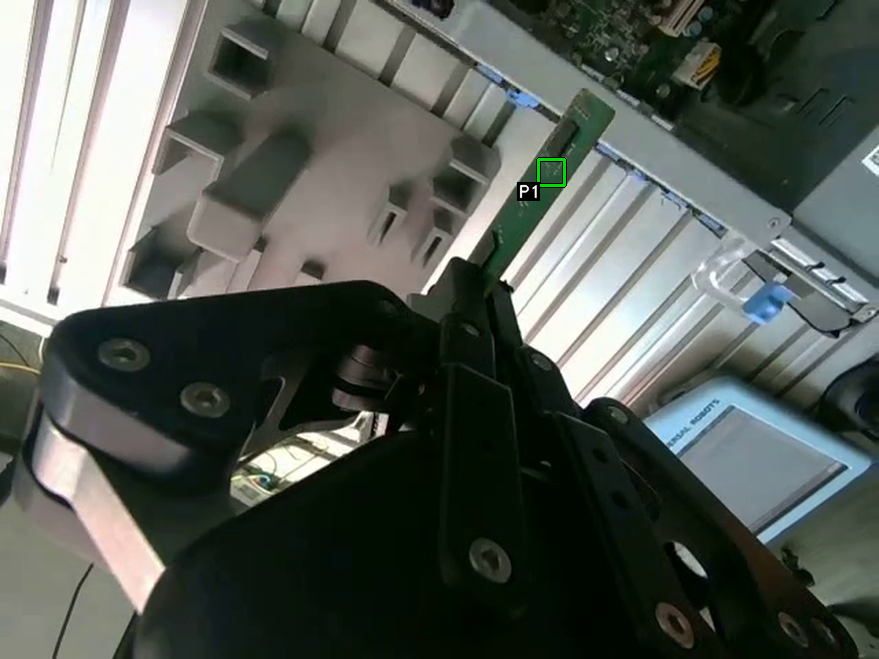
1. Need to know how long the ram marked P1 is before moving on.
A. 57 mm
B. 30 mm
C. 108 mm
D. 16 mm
A.
